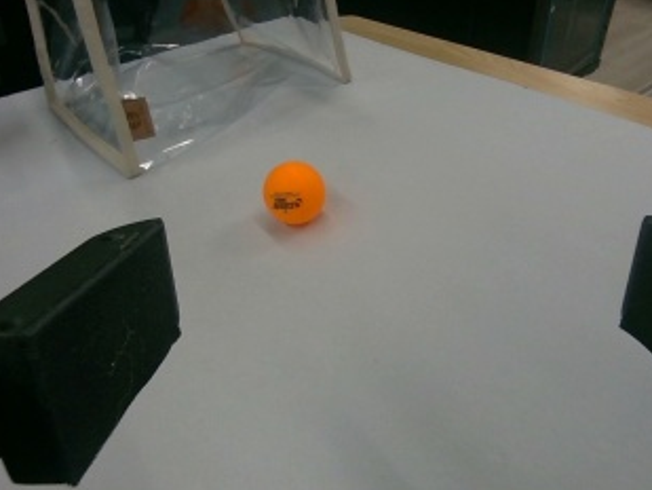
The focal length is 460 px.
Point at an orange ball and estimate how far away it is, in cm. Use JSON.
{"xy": [294, 191], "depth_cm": 27.9}
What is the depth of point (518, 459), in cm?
18.3
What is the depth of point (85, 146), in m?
0.407
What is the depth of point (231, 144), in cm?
39.1
